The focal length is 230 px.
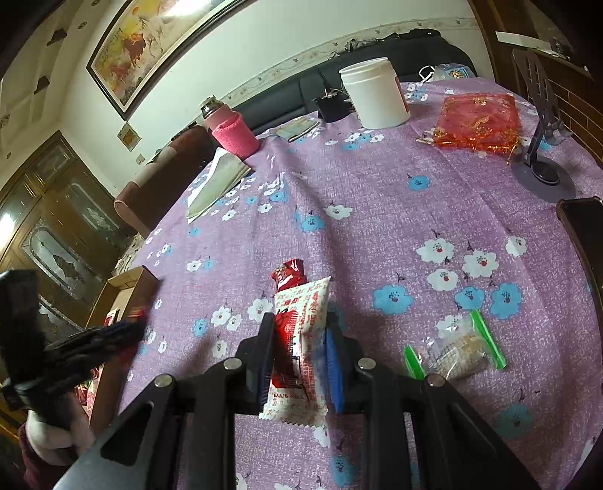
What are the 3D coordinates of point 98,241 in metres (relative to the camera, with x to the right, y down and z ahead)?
(-2.734, -0.247, 2.305)

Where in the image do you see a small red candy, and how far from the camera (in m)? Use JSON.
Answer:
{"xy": [288, 274], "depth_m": 0.185}

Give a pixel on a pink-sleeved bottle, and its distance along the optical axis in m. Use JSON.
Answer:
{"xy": [234, 132], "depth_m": 0.461}

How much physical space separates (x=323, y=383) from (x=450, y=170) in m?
0.216

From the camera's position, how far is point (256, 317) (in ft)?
0.623

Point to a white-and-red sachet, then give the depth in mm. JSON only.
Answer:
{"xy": [302, 347], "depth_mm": 96}

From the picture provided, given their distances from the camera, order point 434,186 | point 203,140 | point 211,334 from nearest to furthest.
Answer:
point 434,186, point 211,334, point 203,140

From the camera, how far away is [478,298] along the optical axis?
0.109m

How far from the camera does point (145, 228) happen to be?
4.101 ft

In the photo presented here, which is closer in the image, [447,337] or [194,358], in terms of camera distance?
[447,337]

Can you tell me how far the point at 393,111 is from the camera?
265 mm

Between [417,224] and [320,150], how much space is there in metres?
0.227

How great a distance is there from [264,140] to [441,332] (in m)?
0.551

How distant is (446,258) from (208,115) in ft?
1.783

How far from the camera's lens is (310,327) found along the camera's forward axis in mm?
101

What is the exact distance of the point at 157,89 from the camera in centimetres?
134.2

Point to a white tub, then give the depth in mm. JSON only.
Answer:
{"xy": [375, 94], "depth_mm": 251}

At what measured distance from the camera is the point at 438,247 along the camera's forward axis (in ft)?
0.478

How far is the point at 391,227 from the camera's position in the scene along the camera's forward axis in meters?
0.178

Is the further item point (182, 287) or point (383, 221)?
point (182, 287)

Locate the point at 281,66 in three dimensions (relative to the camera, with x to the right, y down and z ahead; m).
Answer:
(-0.109, -1.318, 1.170)
